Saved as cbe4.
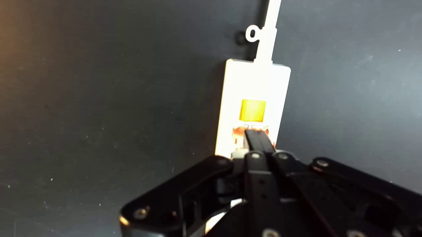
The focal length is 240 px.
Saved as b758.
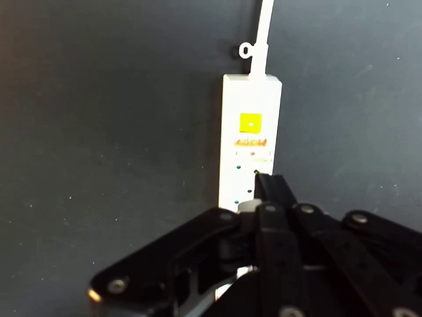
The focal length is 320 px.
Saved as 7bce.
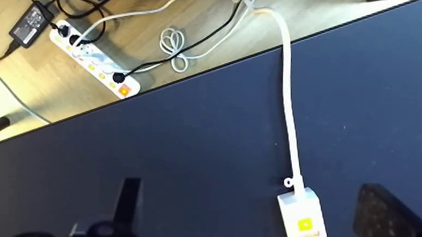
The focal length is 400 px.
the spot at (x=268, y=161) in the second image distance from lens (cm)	32
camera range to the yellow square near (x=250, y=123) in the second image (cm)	30
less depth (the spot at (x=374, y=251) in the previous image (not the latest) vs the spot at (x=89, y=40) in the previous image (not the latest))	spot at (x=374, y=251) in the previous image (not the latest)
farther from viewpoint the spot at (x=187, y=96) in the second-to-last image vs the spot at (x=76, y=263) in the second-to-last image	spot at (x=76, y=263) in the second-to-last image
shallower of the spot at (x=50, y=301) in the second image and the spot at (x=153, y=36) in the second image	spot at (x=153, y=36) in the second image
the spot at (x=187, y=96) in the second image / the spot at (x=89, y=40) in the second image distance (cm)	10
